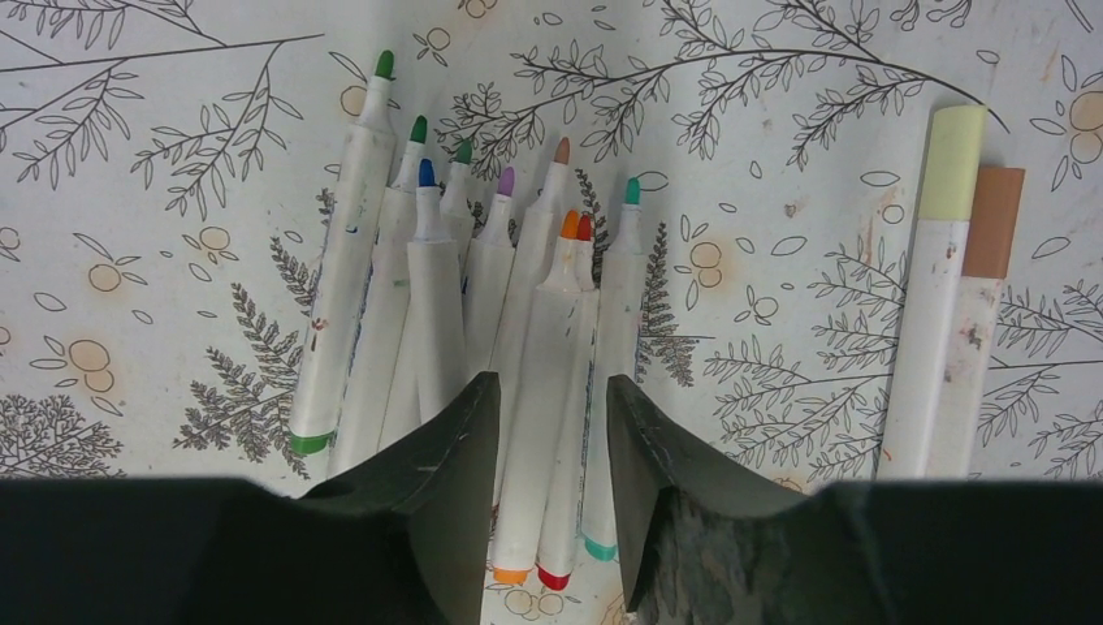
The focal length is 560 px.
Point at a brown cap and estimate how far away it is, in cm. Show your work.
Location: (998, 194)
Opposite edges: (984, 276), (1002, 168)
Apparent size = sqrt((1002 - 984)**2 + (276 - 168)**2) = 109 px
Actual size ~ 3.0 cm
Distance = focal length * actual size / apparent size = 560 * 3.0 / 109 = 15.4 cm
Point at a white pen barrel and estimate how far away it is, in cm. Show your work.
Location: (435, 270)
Opposite edges: (413, 332), (461, 328)
Apparent size = sqrt((461 - 413)**2 + (332 - 328)**2) = 48 px
Actual size ~ 1.2 cm
Distance = focal length * actual size / apparent size = 560 * 1.2 / 48 = 14.0 cm
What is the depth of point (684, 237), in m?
0.16
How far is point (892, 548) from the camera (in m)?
0.03
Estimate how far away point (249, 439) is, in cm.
16.9
